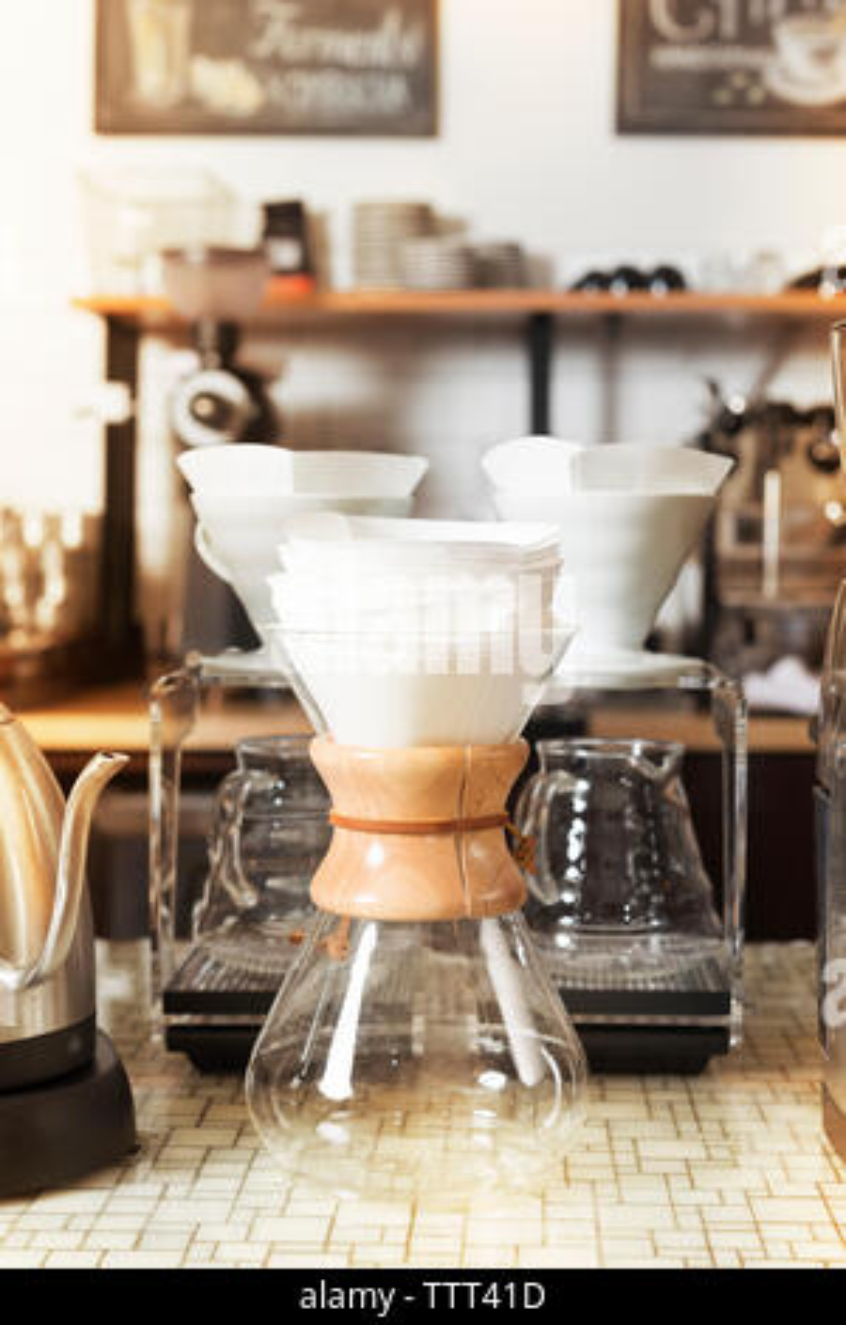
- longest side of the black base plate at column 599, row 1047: 28.1 cm
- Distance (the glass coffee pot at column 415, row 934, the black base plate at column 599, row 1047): 21.7 cm
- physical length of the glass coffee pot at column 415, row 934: 23.7 cm
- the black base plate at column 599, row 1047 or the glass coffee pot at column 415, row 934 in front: the glass coffee pot
